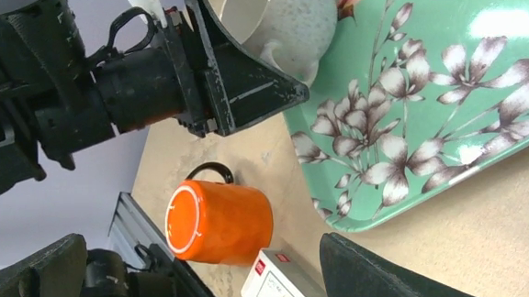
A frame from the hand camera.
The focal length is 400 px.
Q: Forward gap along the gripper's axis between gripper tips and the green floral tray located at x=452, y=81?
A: 15.5 cm
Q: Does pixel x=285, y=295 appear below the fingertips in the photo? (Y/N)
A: Y
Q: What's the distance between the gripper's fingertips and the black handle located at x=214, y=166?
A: 32.4 cm
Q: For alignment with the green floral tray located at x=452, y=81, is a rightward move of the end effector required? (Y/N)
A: Y
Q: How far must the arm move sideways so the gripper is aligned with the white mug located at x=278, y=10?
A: 6.0 cm to the right
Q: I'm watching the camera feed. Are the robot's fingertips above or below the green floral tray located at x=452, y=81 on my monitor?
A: below
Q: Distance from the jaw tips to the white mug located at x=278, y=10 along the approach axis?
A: 24.1 cm
